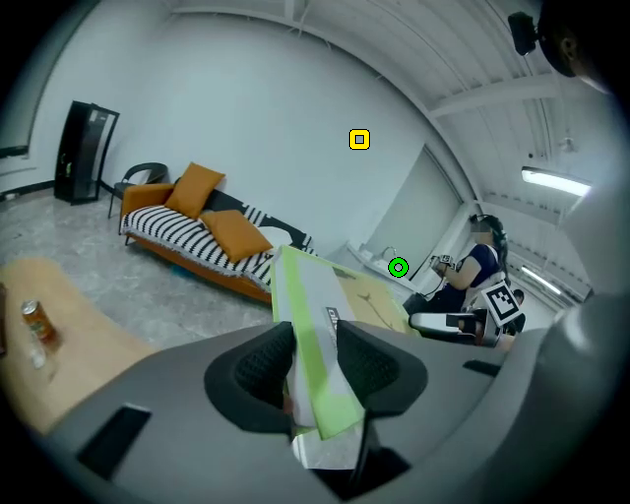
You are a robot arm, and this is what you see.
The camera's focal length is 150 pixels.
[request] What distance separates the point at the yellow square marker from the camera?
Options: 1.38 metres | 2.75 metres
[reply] 1.38 metres
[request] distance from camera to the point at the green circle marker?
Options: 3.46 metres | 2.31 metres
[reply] 2.31 metres
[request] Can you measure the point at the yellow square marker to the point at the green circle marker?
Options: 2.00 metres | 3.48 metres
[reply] 2.00 metres
